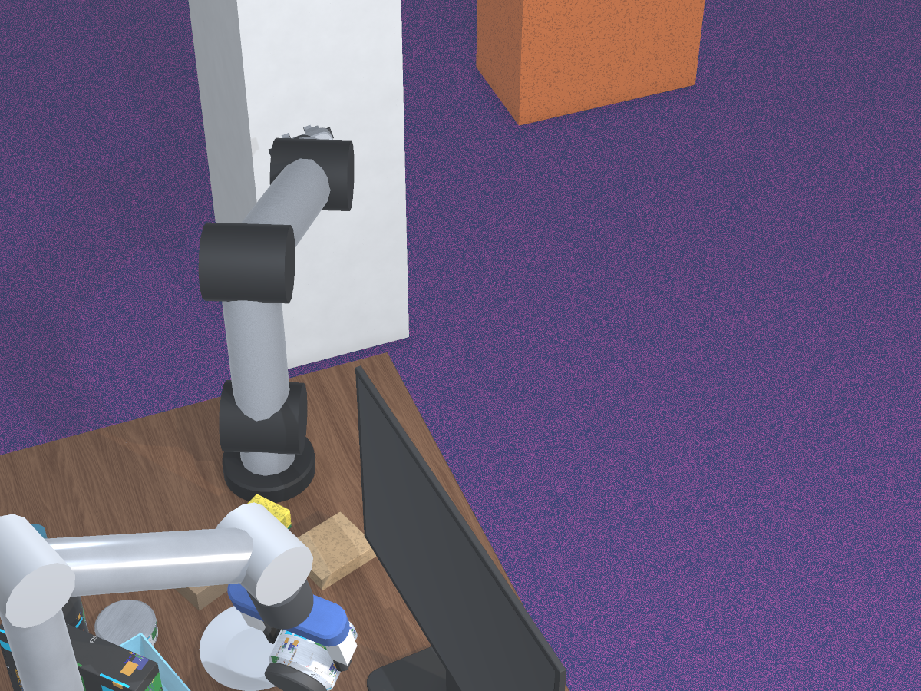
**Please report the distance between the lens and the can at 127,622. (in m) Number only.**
2.34

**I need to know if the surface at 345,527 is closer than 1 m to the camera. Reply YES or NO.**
NO

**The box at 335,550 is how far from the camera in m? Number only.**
2.45

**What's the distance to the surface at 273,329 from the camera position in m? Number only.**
2.36

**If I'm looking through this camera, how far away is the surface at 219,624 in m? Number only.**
2.36

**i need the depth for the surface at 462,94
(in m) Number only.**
4.53

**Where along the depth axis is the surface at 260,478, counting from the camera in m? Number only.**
2.54

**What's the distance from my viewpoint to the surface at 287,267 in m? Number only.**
2.29

